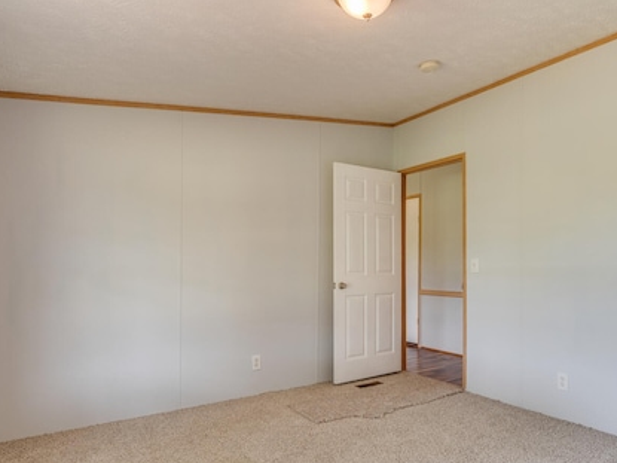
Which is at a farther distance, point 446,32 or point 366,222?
point 366,222

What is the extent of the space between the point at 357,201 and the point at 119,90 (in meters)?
2.10

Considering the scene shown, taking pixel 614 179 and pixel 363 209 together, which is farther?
pixel 363 209

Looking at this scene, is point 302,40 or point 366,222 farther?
point 366,222

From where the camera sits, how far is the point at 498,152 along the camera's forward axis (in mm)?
3670

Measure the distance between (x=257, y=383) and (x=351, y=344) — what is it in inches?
35.4

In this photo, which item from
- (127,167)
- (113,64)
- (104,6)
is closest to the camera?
(104,6)

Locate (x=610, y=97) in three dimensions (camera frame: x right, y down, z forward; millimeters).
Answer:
(1866, -826, 2885)

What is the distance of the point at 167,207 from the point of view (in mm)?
4007

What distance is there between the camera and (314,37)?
291 cm

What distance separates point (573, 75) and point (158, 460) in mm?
3540

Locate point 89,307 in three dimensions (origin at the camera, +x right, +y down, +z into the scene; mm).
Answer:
(-1598, 572, 3766)

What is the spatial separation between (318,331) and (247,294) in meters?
0.76

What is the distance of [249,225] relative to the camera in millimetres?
4267

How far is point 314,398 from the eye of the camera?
3930mm

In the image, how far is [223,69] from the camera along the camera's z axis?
337 centimetres

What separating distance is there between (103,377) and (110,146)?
173cm

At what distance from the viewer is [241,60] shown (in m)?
3.23

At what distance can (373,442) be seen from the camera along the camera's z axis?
9.54ft

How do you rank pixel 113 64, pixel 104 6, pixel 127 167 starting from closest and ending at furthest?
pixel 104 6, pixel 113 64, pixel 127 167

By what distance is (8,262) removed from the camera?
361 cm

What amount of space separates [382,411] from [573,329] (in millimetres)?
1460

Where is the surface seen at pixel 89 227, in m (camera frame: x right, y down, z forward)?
(-1.60, -0.02, 3.81)
